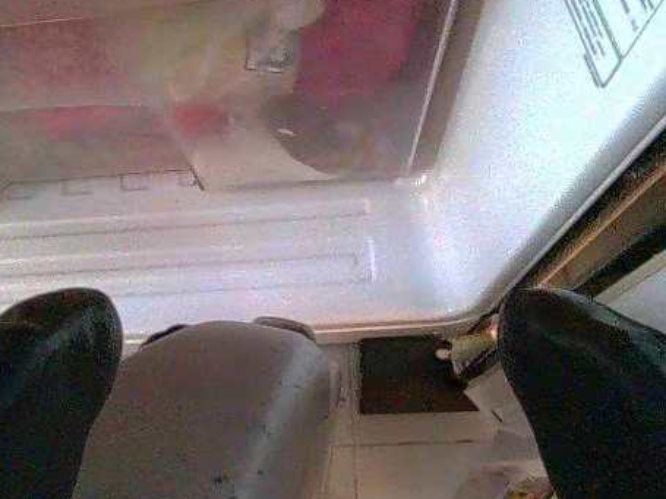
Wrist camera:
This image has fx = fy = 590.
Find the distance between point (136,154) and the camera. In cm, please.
Roughly 43.6cm.
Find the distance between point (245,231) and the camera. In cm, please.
Roughly 46.2cm.
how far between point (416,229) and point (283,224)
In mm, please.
Roughly 102mm.
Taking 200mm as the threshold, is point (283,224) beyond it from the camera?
Yes.
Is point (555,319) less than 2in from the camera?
No.
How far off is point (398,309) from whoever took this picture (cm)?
Roughly 43.7cm.
